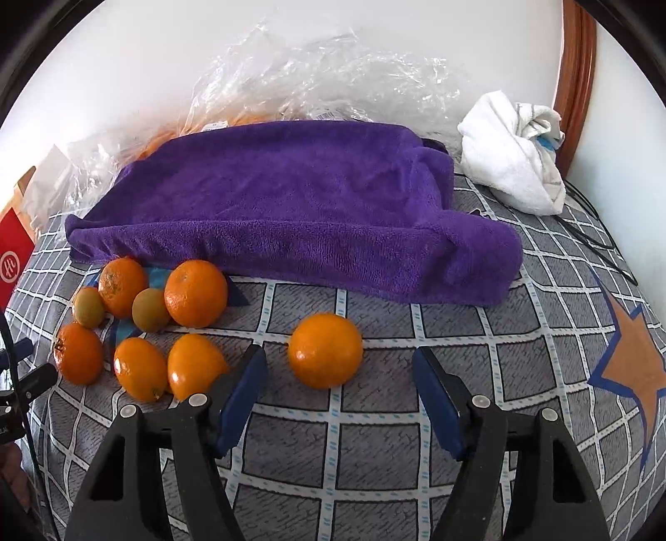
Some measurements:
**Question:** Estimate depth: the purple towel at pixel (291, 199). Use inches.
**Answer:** 8.1 inches.

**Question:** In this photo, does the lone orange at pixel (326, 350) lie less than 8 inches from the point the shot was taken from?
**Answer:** Yes.

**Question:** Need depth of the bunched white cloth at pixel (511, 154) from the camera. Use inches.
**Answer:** 7.1 inches.

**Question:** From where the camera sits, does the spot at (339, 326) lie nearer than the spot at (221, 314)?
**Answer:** Yes.

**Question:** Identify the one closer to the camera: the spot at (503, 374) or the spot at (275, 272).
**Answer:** The spot at (503, 374).

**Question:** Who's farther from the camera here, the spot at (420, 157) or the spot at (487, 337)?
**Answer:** The spot at (420, 157).

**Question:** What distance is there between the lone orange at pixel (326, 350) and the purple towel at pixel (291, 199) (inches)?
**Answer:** 5.7 inches.

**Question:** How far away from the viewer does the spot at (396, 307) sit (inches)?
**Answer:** 5.6 inches.

